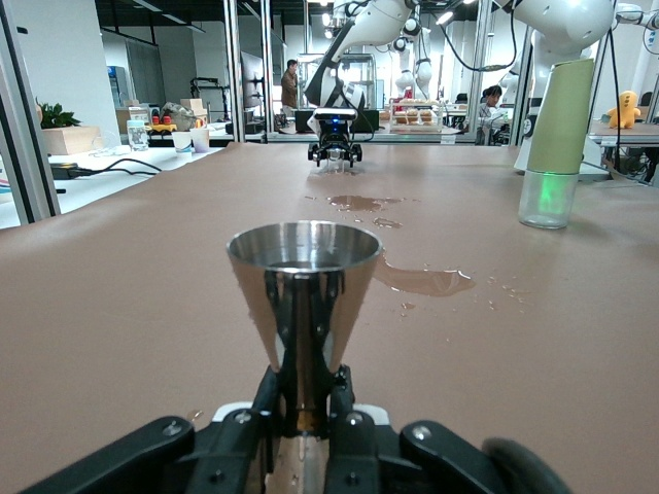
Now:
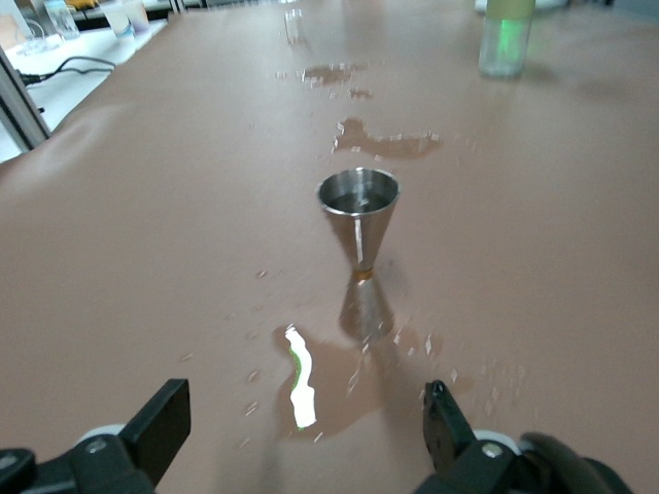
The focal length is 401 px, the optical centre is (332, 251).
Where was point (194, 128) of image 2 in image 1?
[203, 229]
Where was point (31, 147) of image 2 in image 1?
[32, 221]
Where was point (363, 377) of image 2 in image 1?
out of view
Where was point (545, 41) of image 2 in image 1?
[590, 202]
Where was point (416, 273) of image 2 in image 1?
hidden
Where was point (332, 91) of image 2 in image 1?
[358, 216]
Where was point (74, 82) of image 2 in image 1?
[119, 179]
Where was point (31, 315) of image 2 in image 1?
out of view
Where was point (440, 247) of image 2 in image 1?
[461, 420]
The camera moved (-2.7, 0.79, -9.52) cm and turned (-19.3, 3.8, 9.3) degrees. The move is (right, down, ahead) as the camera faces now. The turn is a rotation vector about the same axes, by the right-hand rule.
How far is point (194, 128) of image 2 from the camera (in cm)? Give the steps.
Same point in image 1: (203, 229)
Lens distortion: small
With the camera's turn undone = (203, 229) rotated by (19.3, -3.8, -9.3) degrees = (149, 110)
Parallax in x = 149 - 194 = -45 px
Pixels from centre = 149 - 332 = -183 px
Depth = (focal length · move right - pixels from centre · move ahead) / parallax = (401 · (-2.7) - (-183) · (-9.52)) / (-45) = (-1082.7 - 1742.16) / (-45) = -2824.86 / (-45) = 62.8 cm
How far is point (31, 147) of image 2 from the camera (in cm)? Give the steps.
Same point in image 1: (32, 221)
Lens distortion: small
With the camera's turn undone = (32, 221) rotated by (19.3, -3.8, -9.3) degrees = (-47, 131)
Parallax in x = -47 - 31 = -78 px
Pixels from centre = -47 - 332 = -379 px
Depth = (focal length · move right - pixels from centre · move ahead) / parallax = (401 · (-2.7) - (-379) · (-9.52)) / (-78) = (-1082.7 - 3608.08) / (-78) = -4690.78 / (-78) = 60.1 cm
